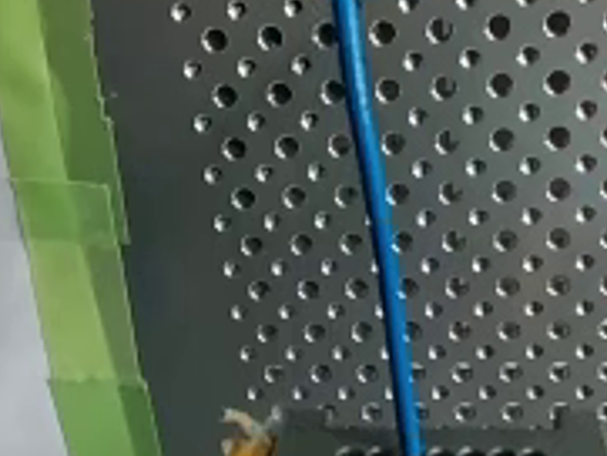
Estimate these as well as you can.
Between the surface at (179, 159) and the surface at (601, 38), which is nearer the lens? the surface at (601, 38)
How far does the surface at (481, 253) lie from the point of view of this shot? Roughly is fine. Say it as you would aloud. fifteen inches
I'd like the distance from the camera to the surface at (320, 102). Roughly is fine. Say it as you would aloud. fourteen inches
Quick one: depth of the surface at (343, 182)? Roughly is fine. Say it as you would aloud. fifteen inches
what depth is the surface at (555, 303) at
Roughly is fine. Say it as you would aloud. fifteen inches
